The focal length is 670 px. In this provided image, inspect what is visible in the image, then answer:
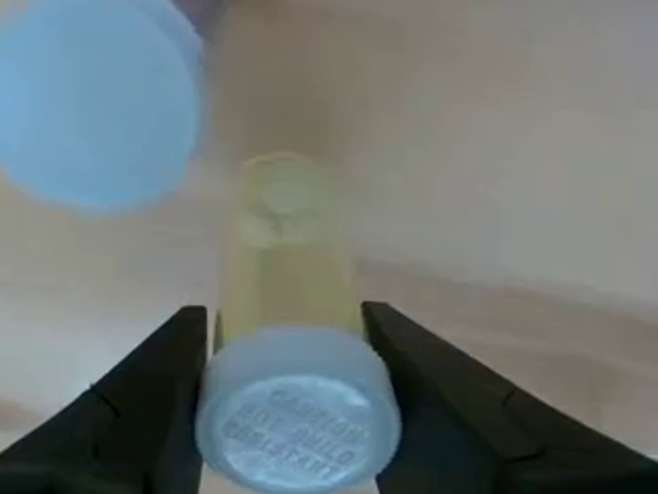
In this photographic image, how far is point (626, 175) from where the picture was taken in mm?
144

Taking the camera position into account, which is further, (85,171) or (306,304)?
(306,304)

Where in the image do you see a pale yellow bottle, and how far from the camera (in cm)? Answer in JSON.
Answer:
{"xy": [292, 359], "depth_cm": 7.8}

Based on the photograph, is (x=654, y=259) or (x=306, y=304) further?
(x=654, y=259)

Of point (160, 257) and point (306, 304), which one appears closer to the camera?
point (306, 304)

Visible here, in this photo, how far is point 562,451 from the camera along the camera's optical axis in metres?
0.065

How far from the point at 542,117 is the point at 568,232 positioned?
28 millimetres

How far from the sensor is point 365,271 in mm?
152

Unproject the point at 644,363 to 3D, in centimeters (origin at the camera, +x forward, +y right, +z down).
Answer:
(17.1, 7.2, 2.7)

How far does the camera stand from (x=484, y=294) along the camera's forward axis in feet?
0.517

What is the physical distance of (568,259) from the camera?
6.06 inches

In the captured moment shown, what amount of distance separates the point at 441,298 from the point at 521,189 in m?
0.030

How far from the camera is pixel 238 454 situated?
0.261ft

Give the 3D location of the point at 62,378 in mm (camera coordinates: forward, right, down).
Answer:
(163, -69, 34)

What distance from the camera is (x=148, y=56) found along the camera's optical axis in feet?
0.204

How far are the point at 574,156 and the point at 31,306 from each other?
12.4 centimetres

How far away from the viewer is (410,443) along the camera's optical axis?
86 mm
